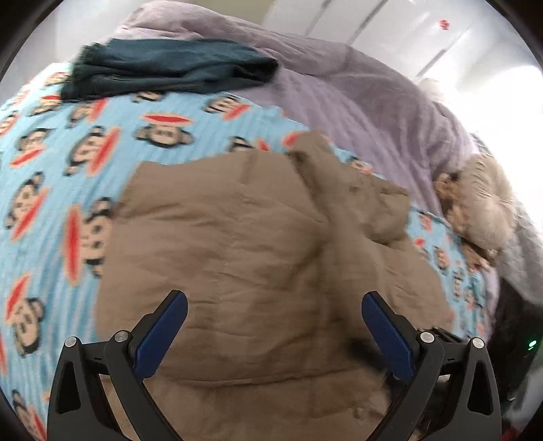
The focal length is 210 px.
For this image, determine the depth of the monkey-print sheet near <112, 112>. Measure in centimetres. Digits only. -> 19.7
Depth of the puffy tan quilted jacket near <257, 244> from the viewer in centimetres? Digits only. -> 17.1
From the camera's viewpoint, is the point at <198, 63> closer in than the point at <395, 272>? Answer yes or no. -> No.
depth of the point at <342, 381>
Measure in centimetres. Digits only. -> 17.0
